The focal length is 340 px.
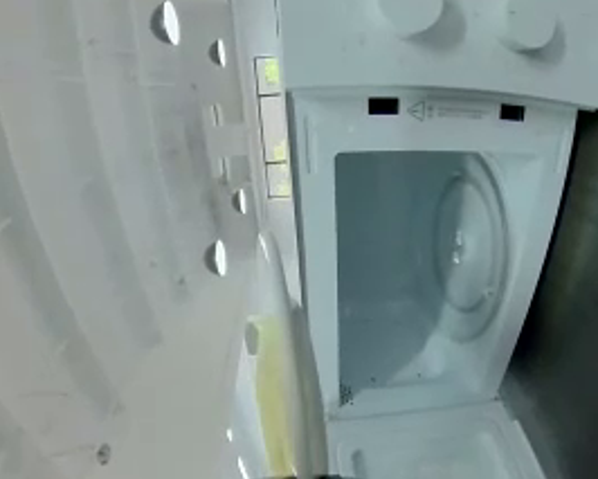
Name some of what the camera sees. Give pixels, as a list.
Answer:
- plate (302, 394)
- microwave (444, 194)

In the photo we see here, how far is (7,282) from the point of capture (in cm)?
280.1

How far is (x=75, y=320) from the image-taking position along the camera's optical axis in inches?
144.04

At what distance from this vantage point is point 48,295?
3319mm

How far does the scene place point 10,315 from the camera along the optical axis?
2.728 m

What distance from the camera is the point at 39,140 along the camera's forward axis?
3.396 metres

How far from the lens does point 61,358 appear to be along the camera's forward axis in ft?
10.831

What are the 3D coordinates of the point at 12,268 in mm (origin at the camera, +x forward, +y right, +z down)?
(2887, -2872, 158)

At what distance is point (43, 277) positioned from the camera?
10.806 ft

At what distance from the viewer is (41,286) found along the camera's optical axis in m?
3.241
